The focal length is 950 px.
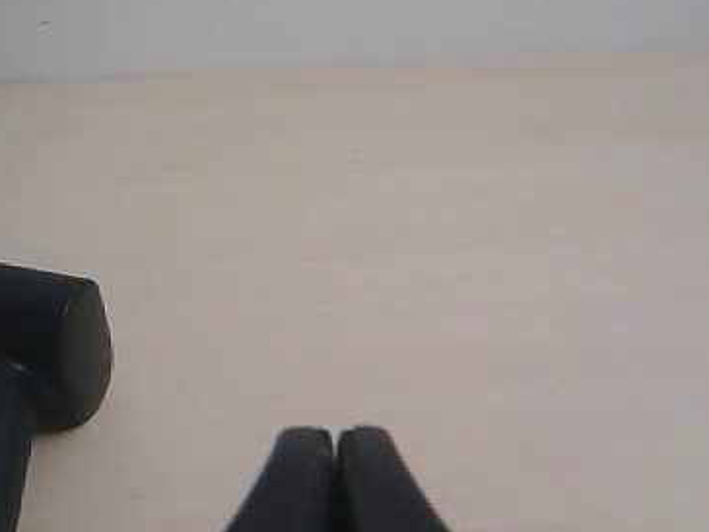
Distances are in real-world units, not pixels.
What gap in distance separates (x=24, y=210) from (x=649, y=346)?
0.326 m

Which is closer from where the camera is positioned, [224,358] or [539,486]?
[539,486]

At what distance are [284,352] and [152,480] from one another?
0.085 m

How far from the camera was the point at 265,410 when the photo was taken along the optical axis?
389 millimetres

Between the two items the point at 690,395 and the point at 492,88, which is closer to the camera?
the point at 690,395

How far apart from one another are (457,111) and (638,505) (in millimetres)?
316

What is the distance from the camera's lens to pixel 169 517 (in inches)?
13.61

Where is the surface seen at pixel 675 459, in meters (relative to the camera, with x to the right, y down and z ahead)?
(0.120, 0.072, 0.367)

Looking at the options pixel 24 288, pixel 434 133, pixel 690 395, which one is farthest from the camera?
pixel 434 133

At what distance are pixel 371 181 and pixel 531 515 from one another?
23.9 centimetres

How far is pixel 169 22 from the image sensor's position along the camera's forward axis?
0.626 m

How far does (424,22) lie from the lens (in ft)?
2.119

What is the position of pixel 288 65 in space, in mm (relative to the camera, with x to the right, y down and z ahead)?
(-45, -139, 654)

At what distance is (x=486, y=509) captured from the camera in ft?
1.141

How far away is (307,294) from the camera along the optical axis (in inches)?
17.79

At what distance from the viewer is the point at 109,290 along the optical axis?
454 millimetres

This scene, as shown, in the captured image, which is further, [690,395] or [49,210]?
[49,210]

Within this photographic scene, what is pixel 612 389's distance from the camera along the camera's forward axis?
1.308 ft

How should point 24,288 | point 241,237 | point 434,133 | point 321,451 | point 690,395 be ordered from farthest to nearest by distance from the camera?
point 434,133 → point 241,237 → point 690,395 → point 24,288 → point 321,451

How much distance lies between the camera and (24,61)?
0.632m

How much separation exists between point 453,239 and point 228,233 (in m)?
0.116

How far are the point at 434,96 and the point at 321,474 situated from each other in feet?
1.771

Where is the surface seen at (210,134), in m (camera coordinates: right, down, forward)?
(-0.088, -0.080, 0.581)
